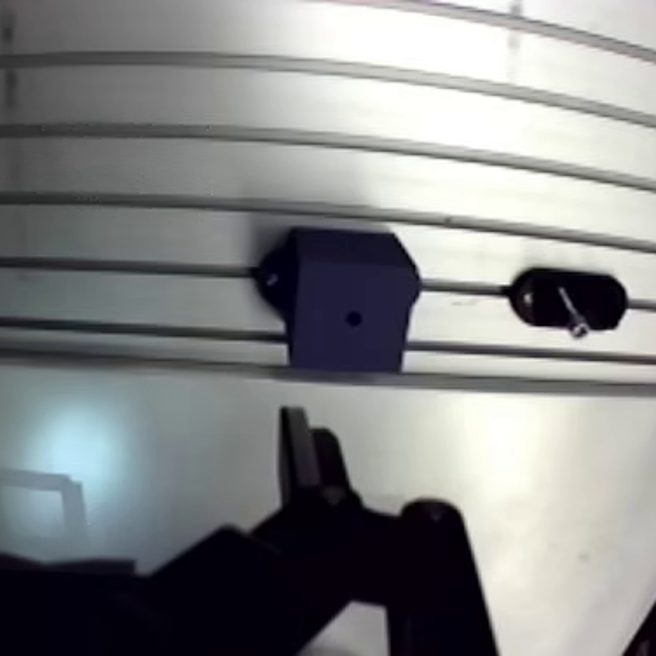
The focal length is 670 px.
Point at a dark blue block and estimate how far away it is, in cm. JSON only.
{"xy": [335, 276], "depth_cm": 40.6}
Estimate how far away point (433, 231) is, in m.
0.460
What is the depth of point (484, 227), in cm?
46.3
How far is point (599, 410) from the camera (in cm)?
51.3
